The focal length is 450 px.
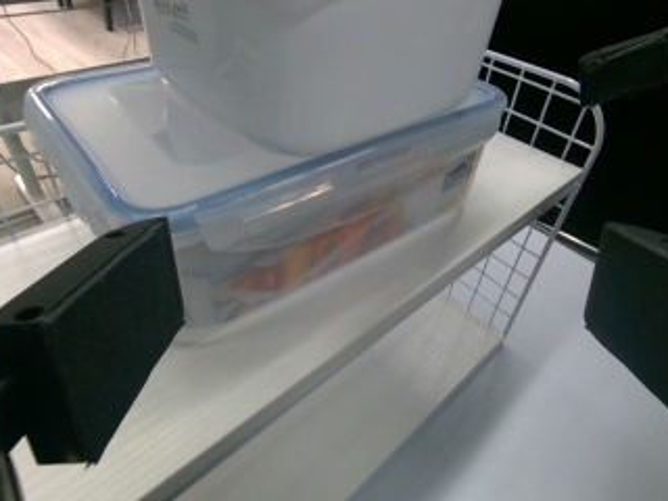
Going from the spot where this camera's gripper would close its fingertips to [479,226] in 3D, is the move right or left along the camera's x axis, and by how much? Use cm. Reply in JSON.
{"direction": "right", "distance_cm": 6.7}

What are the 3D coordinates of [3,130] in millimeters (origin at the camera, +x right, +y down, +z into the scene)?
(-142, -51, 199)

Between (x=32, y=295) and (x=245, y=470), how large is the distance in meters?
0.299

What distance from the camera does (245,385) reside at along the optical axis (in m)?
0.170

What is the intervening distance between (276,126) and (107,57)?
2775 millimetres

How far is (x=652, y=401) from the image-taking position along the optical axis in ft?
1.328

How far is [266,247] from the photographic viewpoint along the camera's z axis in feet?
0.543

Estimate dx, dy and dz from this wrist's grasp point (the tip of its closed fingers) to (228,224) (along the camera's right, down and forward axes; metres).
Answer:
(-0.048, -0.010, 0.035)

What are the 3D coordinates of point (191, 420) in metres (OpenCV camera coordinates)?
(-0.049, 0.059, 0.158)

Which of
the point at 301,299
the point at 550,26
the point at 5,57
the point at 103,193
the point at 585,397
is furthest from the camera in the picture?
the point at 5,57

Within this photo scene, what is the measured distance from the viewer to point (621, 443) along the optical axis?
1.223ft

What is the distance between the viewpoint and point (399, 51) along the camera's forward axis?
16.3 cm

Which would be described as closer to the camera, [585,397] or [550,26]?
[585,397]

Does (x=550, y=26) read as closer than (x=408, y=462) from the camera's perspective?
No

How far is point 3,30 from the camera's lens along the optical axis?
2.635m

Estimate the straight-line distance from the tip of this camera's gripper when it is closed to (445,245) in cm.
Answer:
13.4

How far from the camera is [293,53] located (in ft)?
0.466

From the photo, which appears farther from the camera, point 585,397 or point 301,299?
point 585,397

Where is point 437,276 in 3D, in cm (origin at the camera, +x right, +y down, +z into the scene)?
(5.1, 1.3, 21.9)

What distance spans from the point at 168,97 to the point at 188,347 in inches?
4.13

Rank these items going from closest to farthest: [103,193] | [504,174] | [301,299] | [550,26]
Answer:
1. [103,193]
2. [301,299]
3. [504,174]
4. [550,26]

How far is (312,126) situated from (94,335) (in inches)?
4.28

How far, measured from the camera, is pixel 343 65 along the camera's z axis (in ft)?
0.498

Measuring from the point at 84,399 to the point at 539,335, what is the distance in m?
0.463

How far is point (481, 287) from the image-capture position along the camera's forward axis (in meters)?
0.498

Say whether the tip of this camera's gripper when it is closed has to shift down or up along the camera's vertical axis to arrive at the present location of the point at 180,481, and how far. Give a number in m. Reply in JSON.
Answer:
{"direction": "down", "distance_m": 0.073}

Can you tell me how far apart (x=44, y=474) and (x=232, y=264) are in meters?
0.086
